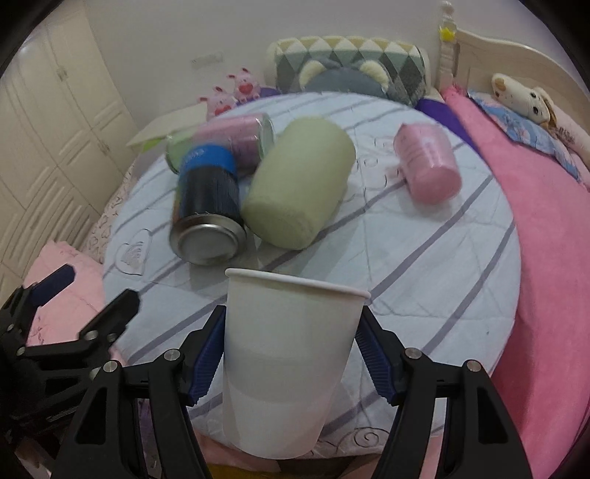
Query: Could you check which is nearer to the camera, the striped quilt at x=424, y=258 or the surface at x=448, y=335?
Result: the surface at x=448, y=335
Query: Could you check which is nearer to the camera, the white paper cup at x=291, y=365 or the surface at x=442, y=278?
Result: the white paper cup at x=291, y=365
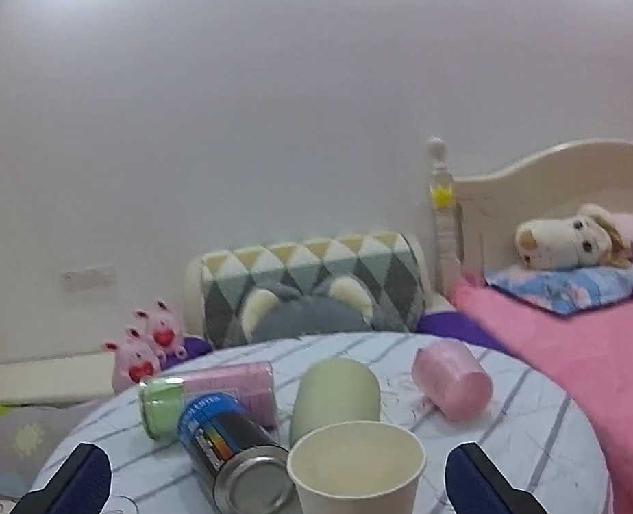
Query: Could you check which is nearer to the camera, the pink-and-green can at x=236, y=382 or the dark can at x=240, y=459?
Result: the dark can
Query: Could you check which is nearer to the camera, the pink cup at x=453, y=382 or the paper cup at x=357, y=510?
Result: the paper cup
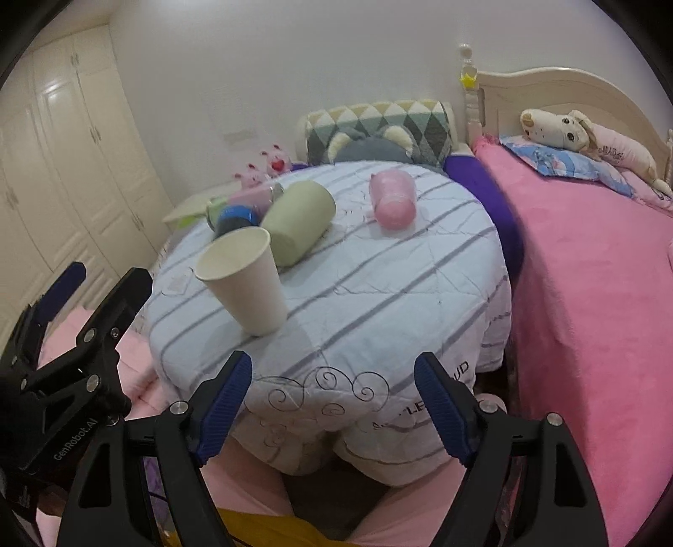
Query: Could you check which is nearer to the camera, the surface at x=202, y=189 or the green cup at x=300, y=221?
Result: the green cup at x=300, y=221
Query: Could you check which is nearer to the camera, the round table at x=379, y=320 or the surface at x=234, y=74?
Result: the round table at x=379, y=320
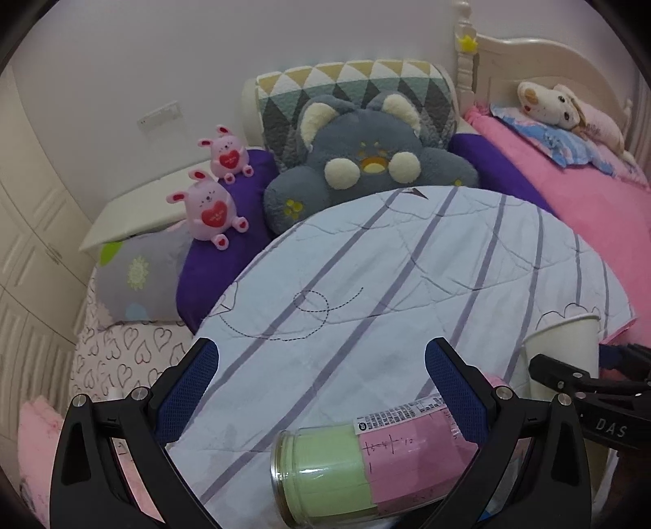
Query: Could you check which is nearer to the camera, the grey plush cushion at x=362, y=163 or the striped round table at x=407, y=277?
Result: the striped round table
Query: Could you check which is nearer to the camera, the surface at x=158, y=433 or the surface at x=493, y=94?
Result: the surface at x=158, y=433
